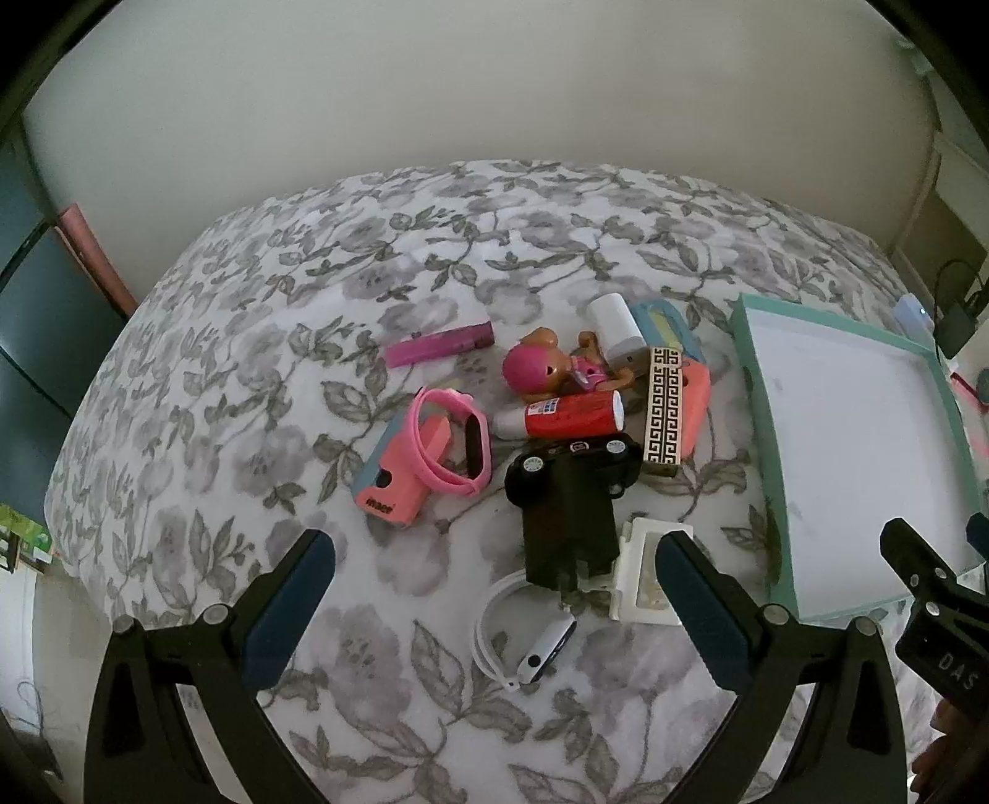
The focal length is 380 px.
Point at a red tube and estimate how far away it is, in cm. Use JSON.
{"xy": [581, 414], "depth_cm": 19.5}
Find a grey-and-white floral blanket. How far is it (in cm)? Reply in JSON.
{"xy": [224, 428], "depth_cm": 26.9}
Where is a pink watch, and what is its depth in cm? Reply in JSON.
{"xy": [444, 481], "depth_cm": 20.1}
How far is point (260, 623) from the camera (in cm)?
6.2
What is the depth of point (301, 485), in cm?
23.4
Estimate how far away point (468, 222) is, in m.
0.359
